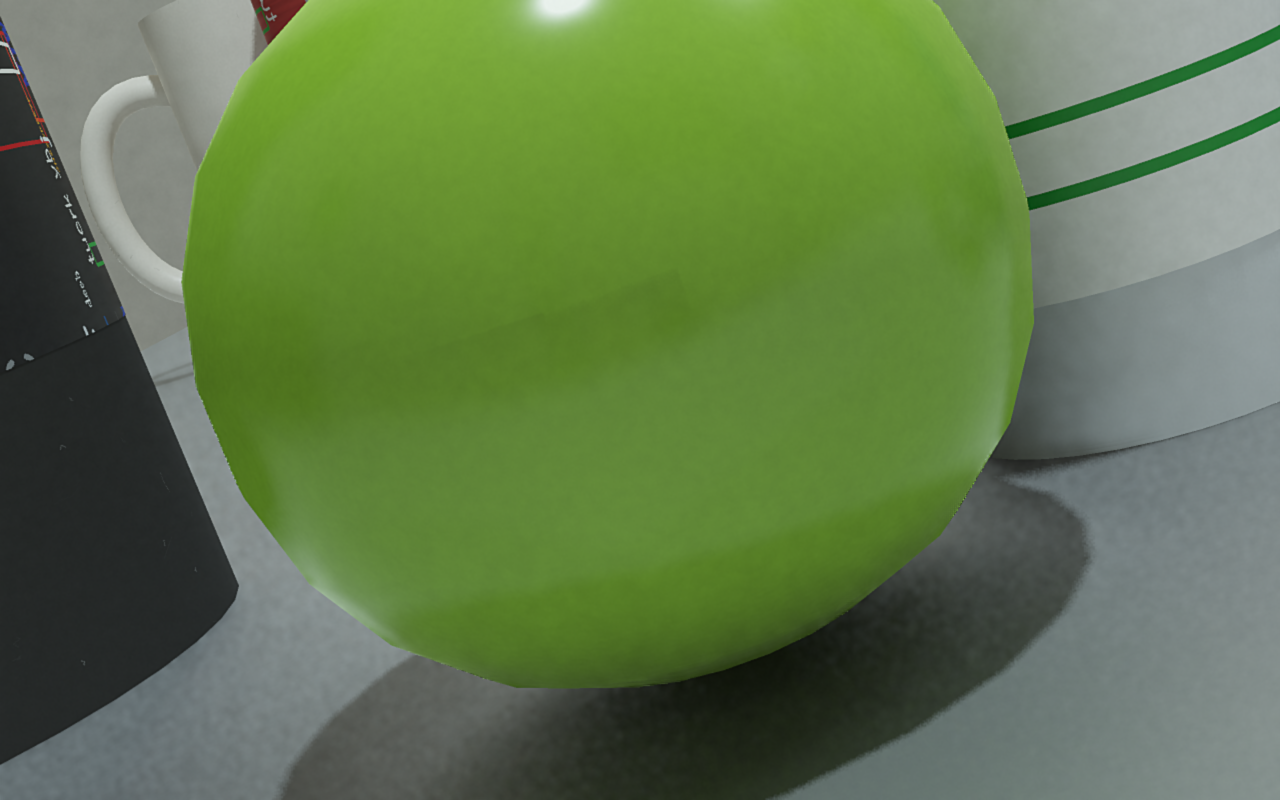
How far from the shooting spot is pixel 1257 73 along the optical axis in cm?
15.3

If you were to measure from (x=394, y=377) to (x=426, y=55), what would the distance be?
22 millimetres

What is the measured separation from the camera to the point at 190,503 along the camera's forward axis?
8.77 inches

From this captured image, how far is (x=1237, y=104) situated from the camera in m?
0.152

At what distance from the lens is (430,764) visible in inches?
5.64

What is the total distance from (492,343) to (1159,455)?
7.2 cm

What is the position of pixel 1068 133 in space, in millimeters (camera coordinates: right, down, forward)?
(38, -24, 152)

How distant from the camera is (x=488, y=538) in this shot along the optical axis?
0.115 meters

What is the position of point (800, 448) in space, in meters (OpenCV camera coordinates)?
(0.011, 0.003, 0.114)

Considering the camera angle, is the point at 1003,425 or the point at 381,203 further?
the point at 1003,425

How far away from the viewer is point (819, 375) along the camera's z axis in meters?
0.113

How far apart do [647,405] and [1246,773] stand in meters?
0.042

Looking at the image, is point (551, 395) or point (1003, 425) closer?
point (551, 395)

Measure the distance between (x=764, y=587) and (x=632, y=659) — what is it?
0.012 metres

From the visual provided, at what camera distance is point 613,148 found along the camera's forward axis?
0.109 m

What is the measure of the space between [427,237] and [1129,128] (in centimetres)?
7.1

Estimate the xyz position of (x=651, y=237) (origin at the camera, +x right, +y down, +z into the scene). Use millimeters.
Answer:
(1, -10, 109)

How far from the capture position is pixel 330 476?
0.119 meters

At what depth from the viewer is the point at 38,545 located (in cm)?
19.4
